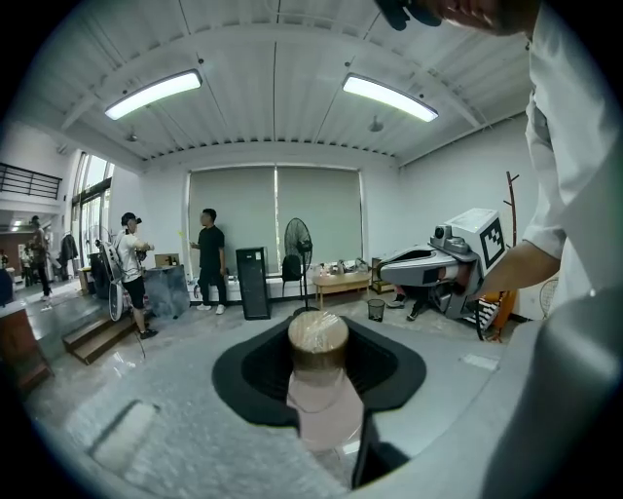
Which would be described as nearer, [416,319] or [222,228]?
[416,319]

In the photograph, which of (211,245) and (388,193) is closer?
(211,245)

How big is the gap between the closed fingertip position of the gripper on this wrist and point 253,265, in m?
1.93

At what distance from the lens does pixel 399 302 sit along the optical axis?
6.456ft

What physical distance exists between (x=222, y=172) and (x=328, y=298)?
2.97 metres

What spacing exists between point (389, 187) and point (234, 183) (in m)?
2.97

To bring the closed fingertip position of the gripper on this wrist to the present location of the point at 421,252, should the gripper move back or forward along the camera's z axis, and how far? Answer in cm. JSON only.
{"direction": "forward", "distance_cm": 10.2}

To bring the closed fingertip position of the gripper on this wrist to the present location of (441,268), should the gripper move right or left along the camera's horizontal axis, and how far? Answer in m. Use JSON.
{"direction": "right", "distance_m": 0.161}

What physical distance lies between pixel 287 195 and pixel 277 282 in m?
1.53

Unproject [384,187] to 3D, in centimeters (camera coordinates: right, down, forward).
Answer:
(139.7, -116.6, 263.7)

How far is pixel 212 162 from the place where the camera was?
6.678ft

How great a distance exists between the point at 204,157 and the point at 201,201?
2.578 feet

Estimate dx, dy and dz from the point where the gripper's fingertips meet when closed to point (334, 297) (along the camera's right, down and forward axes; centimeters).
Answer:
(37.0, 87.6, 244.7)

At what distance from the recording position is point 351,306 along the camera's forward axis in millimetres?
2206

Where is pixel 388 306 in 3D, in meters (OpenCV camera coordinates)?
(1.154, 0.922, 2.015)

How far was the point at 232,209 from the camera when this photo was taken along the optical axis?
7.634ft

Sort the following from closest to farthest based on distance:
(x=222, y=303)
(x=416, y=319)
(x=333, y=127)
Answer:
(x=416, y=319), (x=333, y=127), (x=222, y=303)

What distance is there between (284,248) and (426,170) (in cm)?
291.2

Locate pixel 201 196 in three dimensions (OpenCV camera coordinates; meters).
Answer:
(-2.015, -0.898, 2.186)

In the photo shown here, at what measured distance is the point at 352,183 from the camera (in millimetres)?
2700

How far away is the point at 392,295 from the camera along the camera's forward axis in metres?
2.37

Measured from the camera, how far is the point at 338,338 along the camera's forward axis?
0.07 m

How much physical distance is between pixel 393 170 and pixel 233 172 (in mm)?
3140

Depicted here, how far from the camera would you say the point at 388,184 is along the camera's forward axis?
2651mm

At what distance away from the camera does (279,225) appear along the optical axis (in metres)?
2.51

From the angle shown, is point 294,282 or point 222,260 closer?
point 222,260

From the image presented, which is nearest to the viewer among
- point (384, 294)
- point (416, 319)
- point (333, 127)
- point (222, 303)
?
point (416, 319)
